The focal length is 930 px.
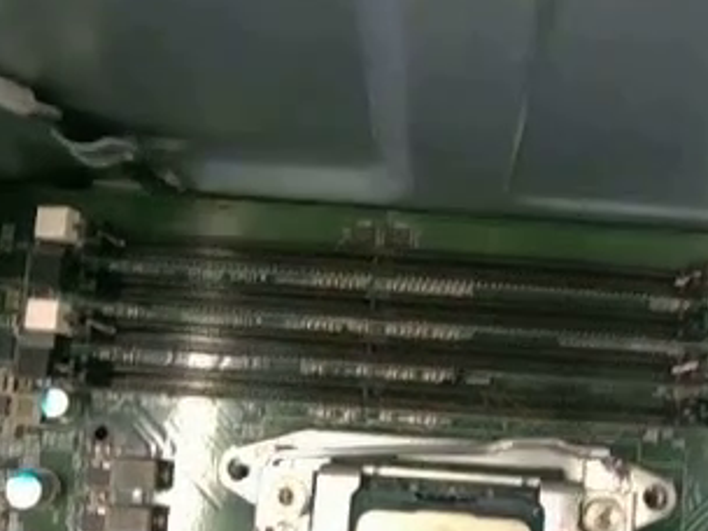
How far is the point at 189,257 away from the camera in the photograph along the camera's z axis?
219 millimetres

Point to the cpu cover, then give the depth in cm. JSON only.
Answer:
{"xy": [441, 483], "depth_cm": 20.0}

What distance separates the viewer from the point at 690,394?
19.7 centimetres

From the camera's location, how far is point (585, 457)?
19.9 centimetres

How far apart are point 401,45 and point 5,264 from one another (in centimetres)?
12.1

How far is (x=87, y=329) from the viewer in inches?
8.29

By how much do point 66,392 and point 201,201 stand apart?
2.08 inches

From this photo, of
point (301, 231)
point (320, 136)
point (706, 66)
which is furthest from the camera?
point (301, 231)

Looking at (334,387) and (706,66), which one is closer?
(706,66)

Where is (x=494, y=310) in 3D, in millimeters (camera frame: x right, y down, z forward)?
(32, 10, 210)

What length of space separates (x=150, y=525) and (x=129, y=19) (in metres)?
0.11

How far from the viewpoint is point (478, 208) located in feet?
0.71

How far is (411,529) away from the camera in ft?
0.64

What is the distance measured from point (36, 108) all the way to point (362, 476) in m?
0.10

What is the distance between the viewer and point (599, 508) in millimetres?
194

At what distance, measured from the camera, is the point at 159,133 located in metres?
0.20

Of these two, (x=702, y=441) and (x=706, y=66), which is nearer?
(x=706, y=66)

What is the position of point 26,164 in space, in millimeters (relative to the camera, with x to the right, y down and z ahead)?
(-73, -22, 220)
